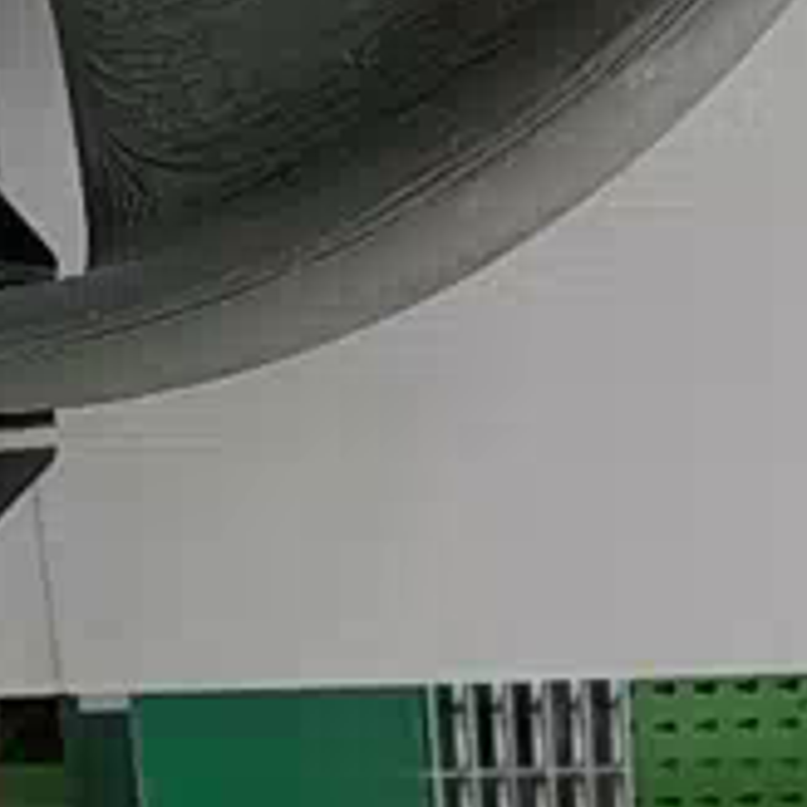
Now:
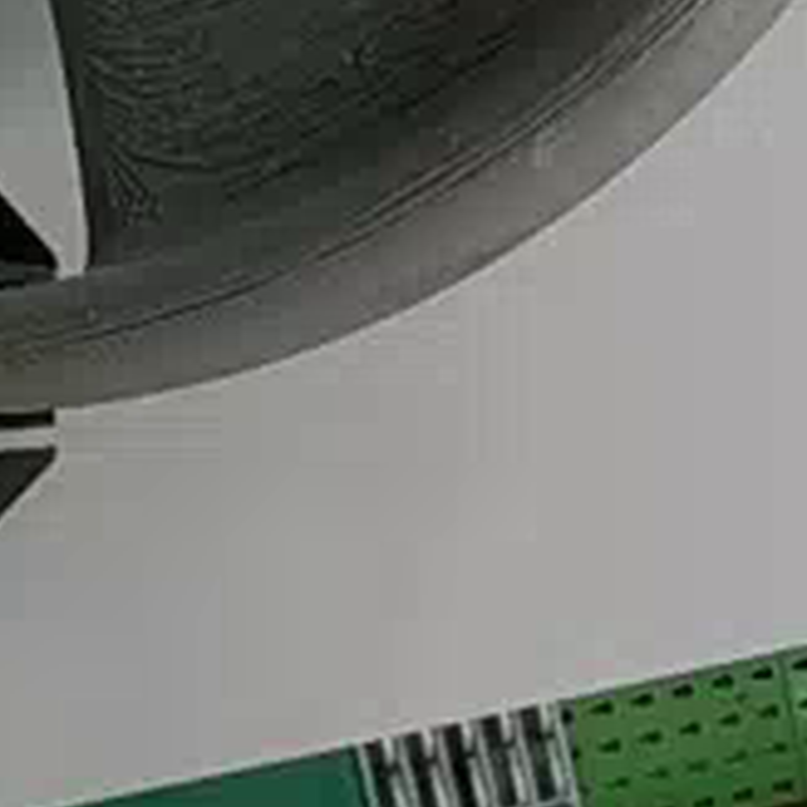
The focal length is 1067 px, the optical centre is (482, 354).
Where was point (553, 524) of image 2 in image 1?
[753, 503]
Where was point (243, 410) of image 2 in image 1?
[474, 344]
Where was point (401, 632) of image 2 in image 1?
[585, 581]
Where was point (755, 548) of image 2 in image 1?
out of view
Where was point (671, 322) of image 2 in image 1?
out of view
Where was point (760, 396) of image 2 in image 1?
out of view
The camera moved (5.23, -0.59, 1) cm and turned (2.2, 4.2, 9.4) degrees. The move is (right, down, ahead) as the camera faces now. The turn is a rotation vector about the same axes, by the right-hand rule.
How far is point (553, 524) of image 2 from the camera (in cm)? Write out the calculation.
Match in image 1: (753, 503)
Lens distortion: small
Corrected for the turn = (753, 503) rotated by (-2.2, -4.2, -9.4) degrees = (696, 503)
Disparity in x = 696 - 553 = 143 px
Pixels from centre = 696 - 482 = 214 px
Depth = (focal length · move right - pixels from centre · move ahead) / disparity = (1067 · 5.23 - 214 · 1) / 143 = (5580.41 - 214) / 143 = 5366.41 / 143 = 37.5 cm
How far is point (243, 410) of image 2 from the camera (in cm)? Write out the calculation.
Match in image 1: (474, 344)
Lens distortion: small
Corrected for the turn = (474, 344) rotated by (-2.2, -4.2, -9.4) degrees = (398, 393)
Disparity in x = 398 - 243 = 155 px
Pixels from centre = 398 - 482 = -84 px
Depth = (focal length · move right - pixels from centre · move ahead) / disparity = (1067 · 5.23 - (-84) · 1) / 155 = (5580.41 - (-84)) / 155 = 5664.41 / 155 = 36.5 cm
